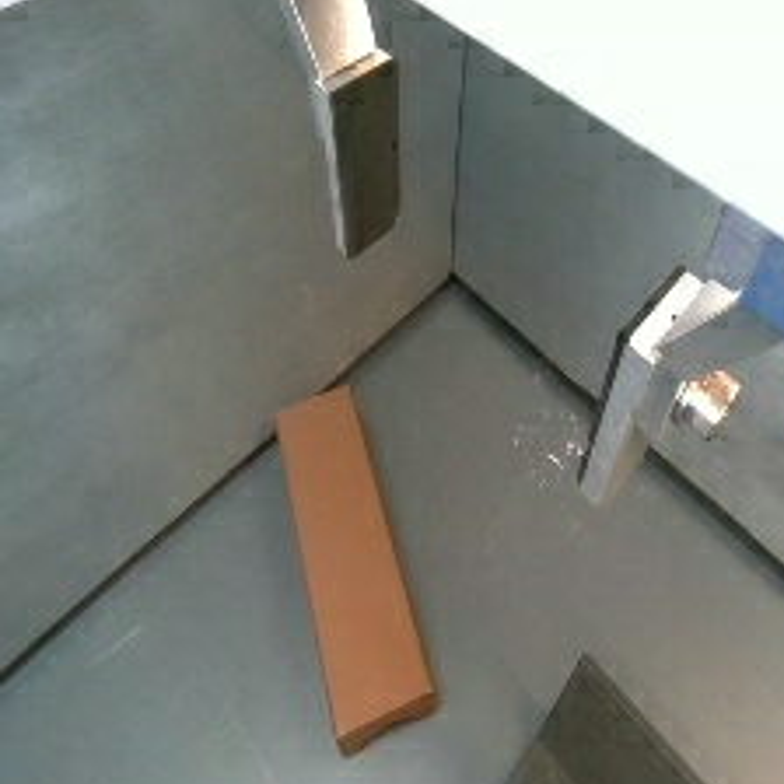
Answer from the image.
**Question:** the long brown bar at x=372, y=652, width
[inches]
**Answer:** about 1.7 inches

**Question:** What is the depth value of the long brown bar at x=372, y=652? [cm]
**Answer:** about 26.0 centimeters

